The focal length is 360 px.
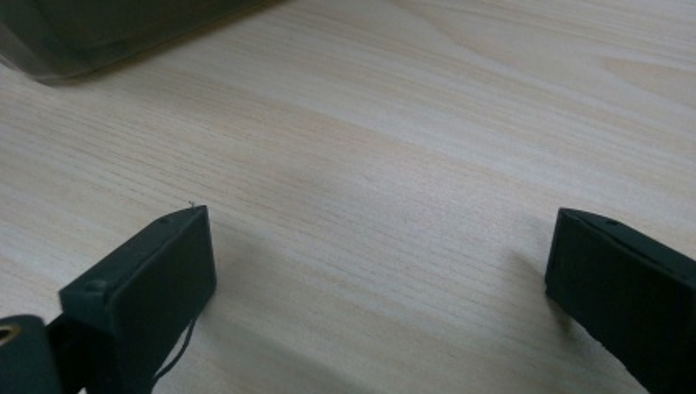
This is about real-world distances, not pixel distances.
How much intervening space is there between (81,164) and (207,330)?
72mm

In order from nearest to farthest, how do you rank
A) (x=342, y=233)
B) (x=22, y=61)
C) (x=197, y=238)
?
(x=197, y=238)
(x=342, y=233)
(x=22, y=61)

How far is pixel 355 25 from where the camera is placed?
0.147 meters

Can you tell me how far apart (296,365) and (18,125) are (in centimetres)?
12.6

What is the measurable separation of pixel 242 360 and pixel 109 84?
112 millimetres

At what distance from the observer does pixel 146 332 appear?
61 mm

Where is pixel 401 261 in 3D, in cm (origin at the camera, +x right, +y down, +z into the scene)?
(1.5, 1.8, 10.1)

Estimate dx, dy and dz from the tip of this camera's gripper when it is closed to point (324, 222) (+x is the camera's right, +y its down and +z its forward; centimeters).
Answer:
(-1.6, 0.1, -0.6)

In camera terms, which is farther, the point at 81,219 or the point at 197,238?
the point at 81,219

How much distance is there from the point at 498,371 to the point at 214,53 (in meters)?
0.144

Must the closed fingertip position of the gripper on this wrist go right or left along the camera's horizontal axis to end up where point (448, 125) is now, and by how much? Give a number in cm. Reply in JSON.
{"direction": "right", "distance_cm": 2.6}

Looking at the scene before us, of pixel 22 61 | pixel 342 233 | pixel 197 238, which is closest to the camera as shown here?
pixel 197 238

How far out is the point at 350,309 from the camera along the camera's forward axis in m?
0.095

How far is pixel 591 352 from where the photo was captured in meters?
0.091

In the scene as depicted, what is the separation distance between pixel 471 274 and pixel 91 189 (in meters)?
0.119

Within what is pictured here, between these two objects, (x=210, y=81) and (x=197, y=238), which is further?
(x=210, y=81)

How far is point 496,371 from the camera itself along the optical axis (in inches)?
3.48

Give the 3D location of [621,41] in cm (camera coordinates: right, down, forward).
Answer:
(11.0, -6.2, 14.2)

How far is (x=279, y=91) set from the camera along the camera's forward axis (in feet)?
0.427

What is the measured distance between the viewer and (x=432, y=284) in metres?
0.098

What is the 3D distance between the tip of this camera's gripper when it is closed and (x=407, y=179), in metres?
0.016

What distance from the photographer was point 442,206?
0.109 m

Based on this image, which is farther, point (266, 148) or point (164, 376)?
point (266, 148)

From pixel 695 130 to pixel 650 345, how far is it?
0.102 metres

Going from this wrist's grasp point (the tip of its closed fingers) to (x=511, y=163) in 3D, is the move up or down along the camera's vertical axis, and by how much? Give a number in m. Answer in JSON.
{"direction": "up", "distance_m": 0.017}

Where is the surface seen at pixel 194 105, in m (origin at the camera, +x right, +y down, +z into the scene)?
(-0.055, -0.032, 0.127)

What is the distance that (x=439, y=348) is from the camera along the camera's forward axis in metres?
0.091
